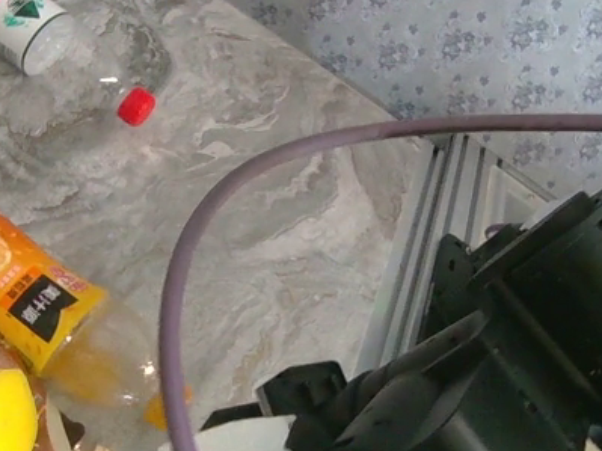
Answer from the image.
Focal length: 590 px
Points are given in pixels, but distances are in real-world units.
How far is the spot at [100, 308] located from the spot at [596, 245]?
The distance is about 11.2 inches.
What is the distance between the camera and the spot at [596, 245]?
Looks like 7.7 inches.
Which sits closer to the camera, the spot at [100, 308] or the spot at [35, 21], in this frame?
Going with the spot at [100, 308].
Who's farther from the camera here, the spot at [408, 248] or the spot at [113, 142]?
The spot at [408, 248] lies farther out.
depth from camera for the spot at [352, 2]
Around 29.4 inches.
Depth to the spot at [471, 9], please.
It's about 27.6 inches away.
